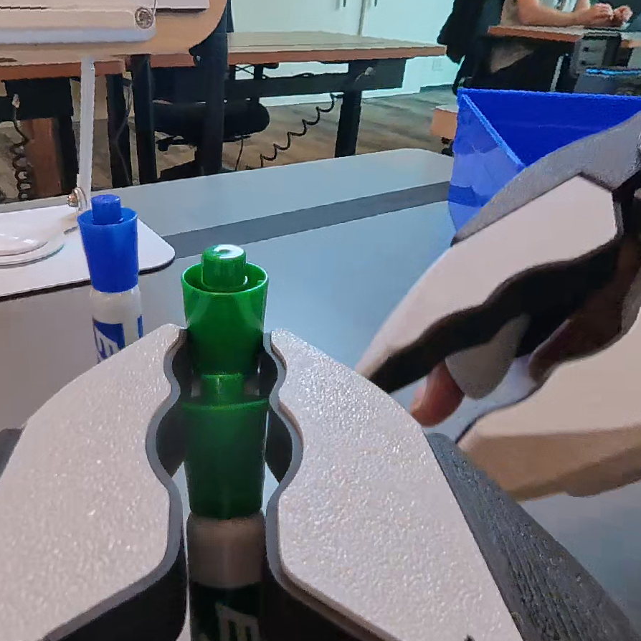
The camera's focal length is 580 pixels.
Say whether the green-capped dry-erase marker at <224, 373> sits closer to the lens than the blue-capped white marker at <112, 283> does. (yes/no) Yes.
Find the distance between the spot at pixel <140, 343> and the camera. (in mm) Roughly 114 millimetres.
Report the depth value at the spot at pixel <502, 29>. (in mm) Roughly 3404 millimetres.
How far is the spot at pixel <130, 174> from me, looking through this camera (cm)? Roughly 203.8 centimetres.
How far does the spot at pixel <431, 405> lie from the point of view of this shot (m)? Roughly 0.202 metres.
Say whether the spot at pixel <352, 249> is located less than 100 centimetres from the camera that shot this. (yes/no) Yes.
